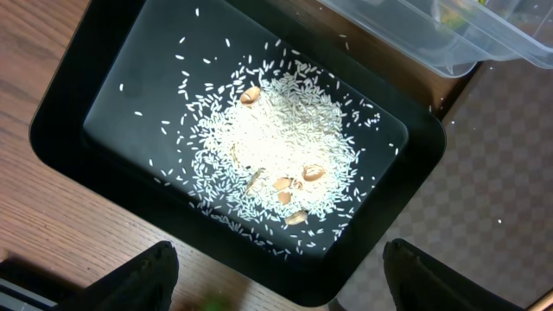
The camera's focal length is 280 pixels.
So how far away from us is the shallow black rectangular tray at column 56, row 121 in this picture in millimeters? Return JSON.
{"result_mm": 215}
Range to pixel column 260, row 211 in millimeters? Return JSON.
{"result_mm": 257}
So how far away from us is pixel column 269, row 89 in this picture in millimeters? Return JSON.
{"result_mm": 235}
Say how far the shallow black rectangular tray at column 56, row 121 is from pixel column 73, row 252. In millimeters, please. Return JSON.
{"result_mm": 132}
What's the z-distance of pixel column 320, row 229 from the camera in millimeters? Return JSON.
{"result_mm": 262}
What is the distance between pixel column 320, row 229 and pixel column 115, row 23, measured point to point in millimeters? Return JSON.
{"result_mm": 241}
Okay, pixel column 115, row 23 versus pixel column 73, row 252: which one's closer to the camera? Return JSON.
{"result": "pixel column 115, row 23"}
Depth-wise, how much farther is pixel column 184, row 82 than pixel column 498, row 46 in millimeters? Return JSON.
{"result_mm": 89}
